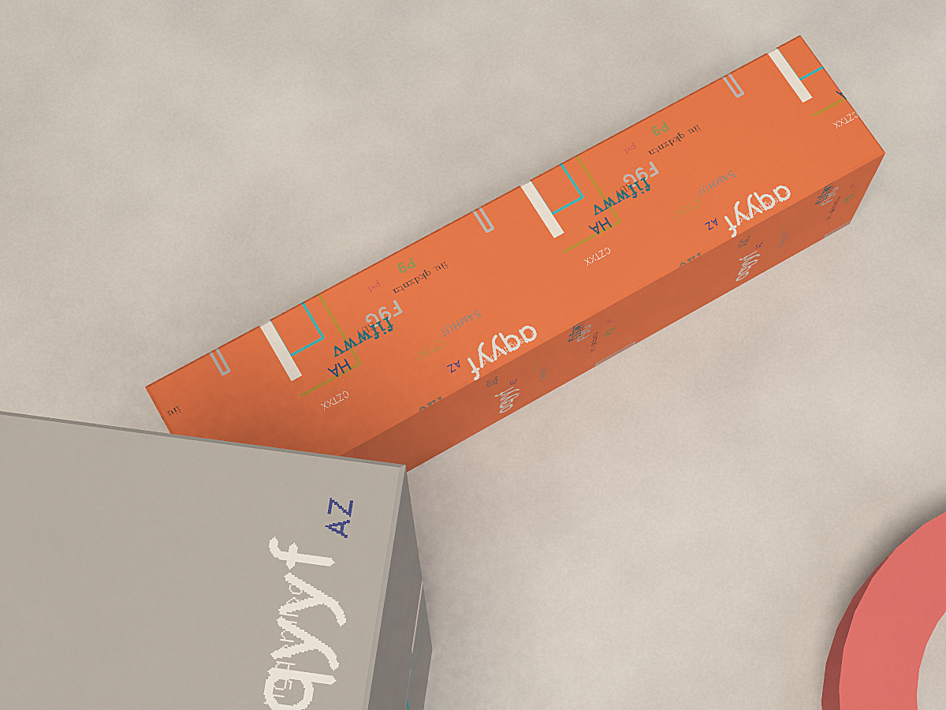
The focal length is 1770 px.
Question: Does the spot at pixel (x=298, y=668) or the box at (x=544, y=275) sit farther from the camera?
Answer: the box at (x=544, y=275)

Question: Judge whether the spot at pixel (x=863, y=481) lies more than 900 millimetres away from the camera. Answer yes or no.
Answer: no

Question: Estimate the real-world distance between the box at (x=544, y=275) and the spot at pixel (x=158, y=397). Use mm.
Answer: 102 millimetres

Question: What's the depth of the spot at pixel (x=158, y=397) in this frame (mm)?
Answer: 442 millimetres

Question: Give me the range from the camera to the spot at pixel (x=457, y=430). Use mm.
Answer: 476 millimetres

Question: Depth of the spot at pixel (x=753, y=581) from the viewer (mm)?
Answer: 476 millimetres

